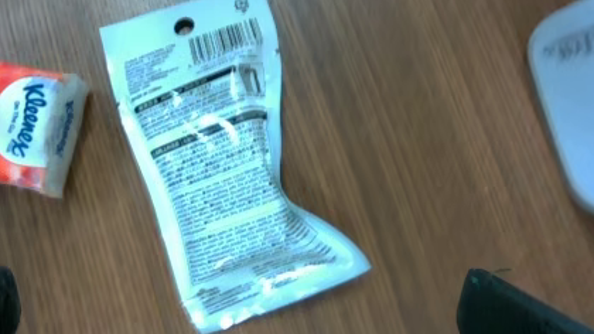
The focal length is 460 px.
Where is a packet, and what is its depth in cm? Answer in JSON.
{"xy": [258, 256], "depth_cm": 18.5}
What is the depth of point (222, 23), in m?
0.207
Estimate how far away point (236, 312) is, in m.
0.193
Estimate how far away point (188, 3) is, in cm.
21.8
